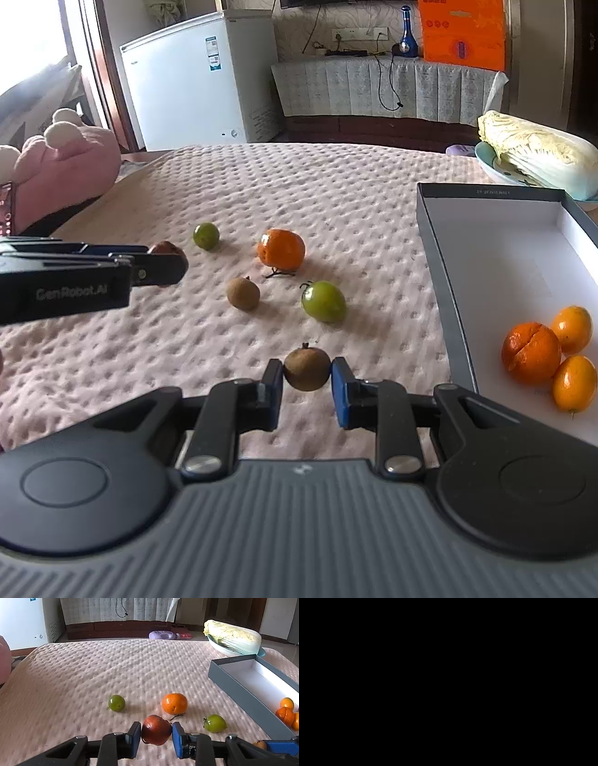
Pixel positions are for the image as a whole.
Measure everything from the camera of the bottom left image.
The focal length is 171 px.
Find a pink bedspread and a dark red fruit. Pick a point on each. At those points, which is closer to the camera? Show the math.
Pink bedspread: pixel (89, 671), depth ≈ 36.2 cm
Dark red fruit: pixel (156, 730), depth ≈ 15.4 cm
Compare the depths: 15.4 < 36.2
Closer to the camera: dark red fruit
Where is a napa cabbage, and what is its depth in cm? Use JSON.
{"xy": [232, 639], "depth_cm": 47.8}
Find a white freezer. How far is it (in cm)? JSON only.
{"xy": [22, 607], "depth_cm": 114.6}
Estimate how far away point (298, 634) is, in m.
2.438
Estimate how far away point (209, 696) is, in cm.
32.3
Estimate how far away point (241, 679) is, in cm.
37.6
